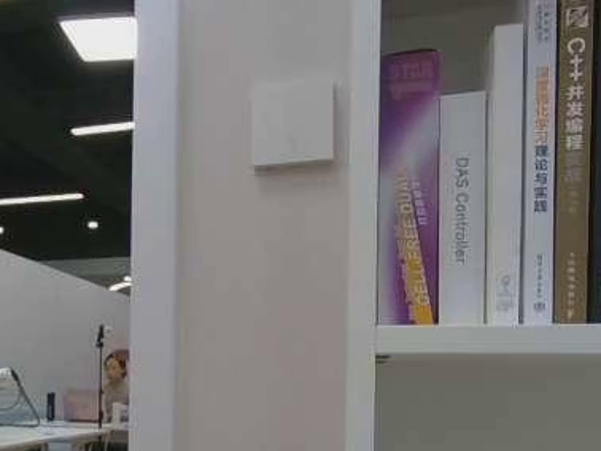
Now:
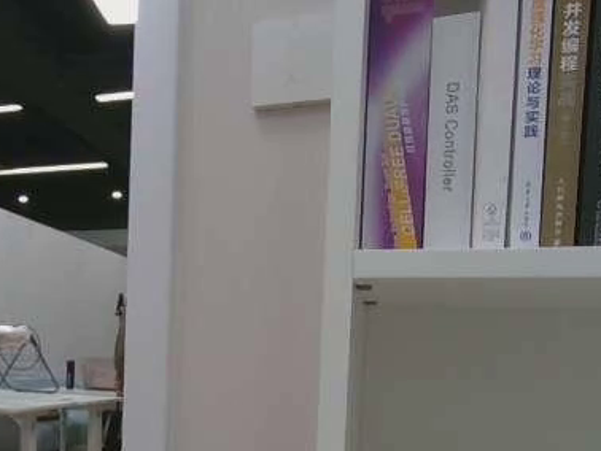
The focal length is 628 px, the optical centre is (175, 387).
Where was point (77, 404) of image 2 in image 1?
[60, 438]
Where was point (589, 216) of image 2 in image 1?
[600, 287]
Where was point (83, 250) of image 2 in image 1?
[58, 280]
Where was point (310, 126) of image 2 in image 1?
[310, 185]
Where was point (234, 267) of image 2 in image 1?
[238, 323]
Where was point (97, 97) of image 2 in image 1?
[73, 131]
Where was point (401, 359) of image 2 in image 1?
[408, 414]
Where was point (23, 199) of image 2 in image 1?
out of view
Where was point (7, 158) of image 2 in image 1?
out of view
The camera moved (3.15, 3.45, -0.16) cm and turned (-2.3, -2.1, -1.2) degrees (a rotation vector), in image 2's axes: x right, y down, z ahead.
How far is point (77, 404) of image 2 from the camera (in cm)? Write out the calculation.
In image 1: (60, 438)
Lens distortion: small
Corrected for the turn = (60, 438) rotated by (2.3, 2.1, 1.2) degrees = (83, 410)
Shift in x = 83 − 77 = 6 px, too small to triangulate
Depth ≈ 324.5 cm
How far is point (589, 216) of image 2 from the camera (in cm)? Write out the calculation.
In image 1: (600, 287)
Lens distortion: too large to triangulate
Depth ≈ 39.5 cm
